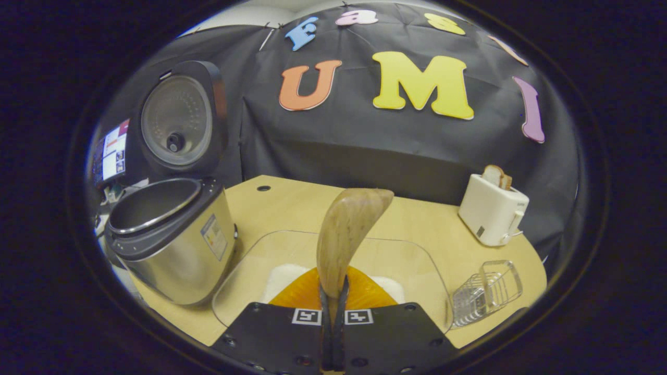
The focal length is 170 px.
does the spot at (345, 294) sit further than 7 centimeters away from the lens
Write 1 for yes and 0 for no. 1
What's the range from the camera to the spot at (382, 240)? ~35.2 centimeters
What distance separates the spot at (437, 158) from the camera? ~48.9 centimeters
